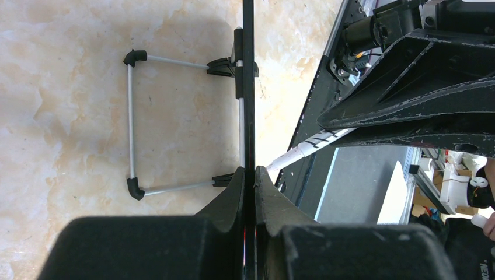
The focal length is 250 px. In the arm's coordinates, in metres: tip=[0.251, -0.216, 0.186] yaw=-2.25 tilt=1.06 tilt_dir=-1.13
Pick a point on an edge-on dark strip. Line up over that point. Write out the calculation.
Edge-on dark strip: pixel (249, 87)
Spot straight below the gripper: (158, 161)
Offset right in the image ≈ -0.014 m, after correcting for the viewing angle (in raw pixels, the point is right of the landing spot)
Offset up in the image ≈ 0.045 m
Image right, in the arm's axes = (cos(yaw), sin(yaw)) = (cos(-2.25), sin(-2.25)) = (-0.628, -0.778)
Image up, in the arm's axes = (-sin(yaw), cos(yaw)) = (0.778, -0.628)
Move = offset right × image right + offset up × image up = -0.014 × (-0.628, -0.778) + 0.045 × (0.778, -0.628) = (0.044, -0.017) m
New position = tip + move = (0.251, -0.216) + (0.044, -0.017) = (0.295, -0.233) m
Length of the move = √(0.044² + (-0.017)²) = 0.047 m
Lined up before the move (within 0.02 m)? 0.047 ≥ 0.02, so no
